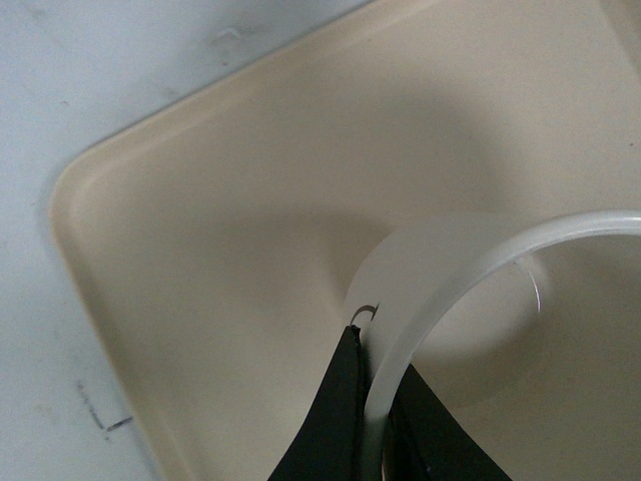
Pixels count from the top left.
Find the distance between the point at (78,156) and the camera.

about 18.9cm

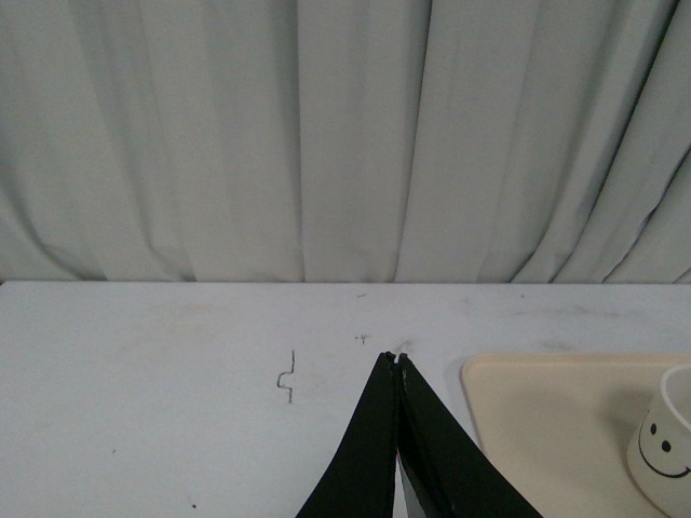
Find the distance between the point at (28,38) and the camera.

about 38.4cm

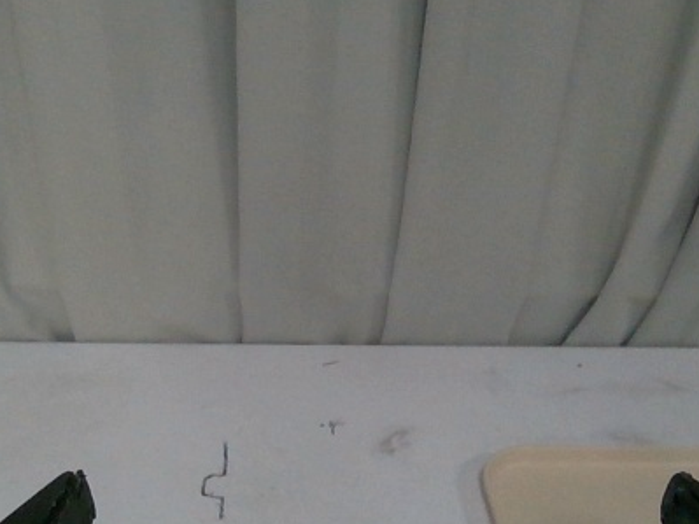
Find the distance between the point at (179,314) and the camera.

about 56.5cm

